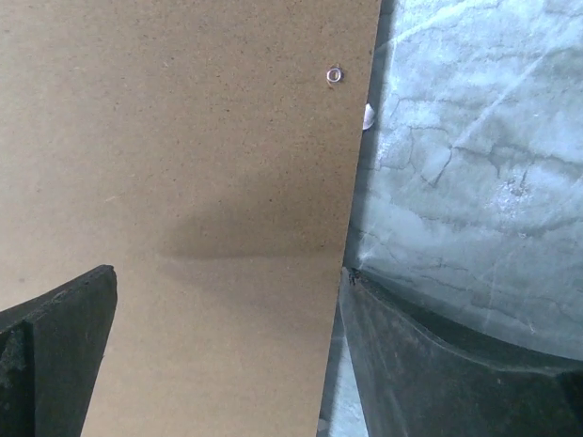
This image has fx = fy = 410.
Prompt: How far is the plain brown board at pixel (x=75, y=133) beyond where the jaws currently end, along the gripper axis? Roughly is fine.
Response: 5 cm forward.

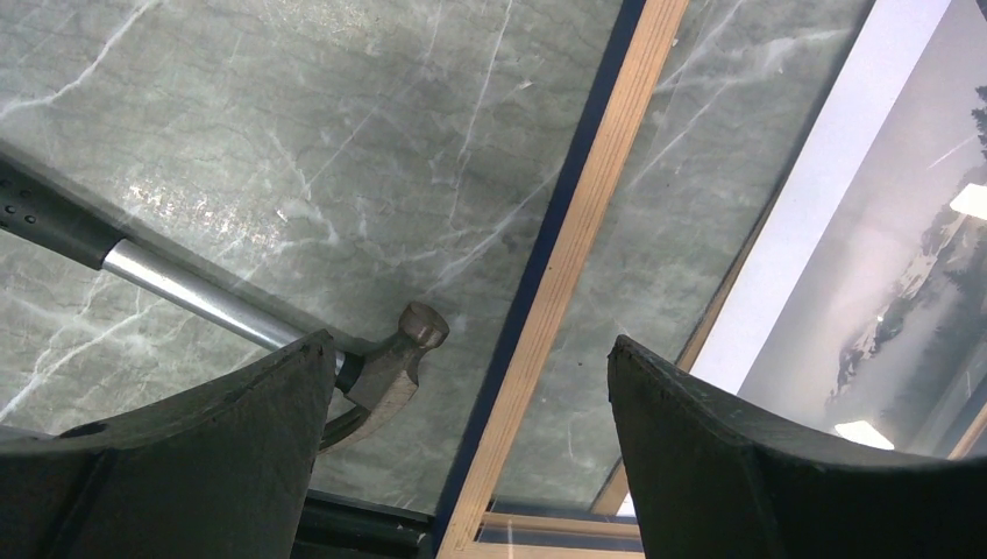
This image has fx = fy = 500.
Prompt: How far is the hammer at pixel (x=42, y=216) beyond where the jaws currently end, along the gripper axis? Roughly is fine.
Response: 3 cm forward.

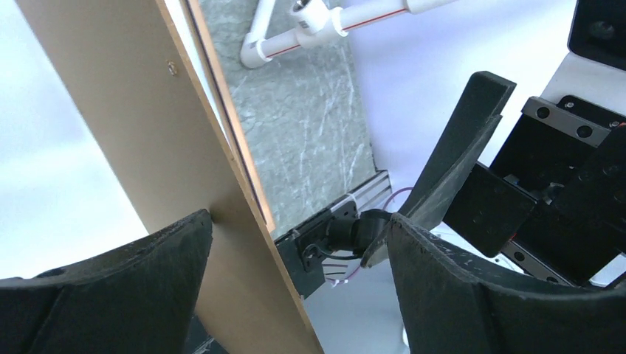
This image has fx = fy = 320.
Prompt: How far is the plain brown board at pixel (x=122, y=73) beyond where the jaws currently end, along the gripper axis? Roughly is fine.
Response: 5 cm forward.

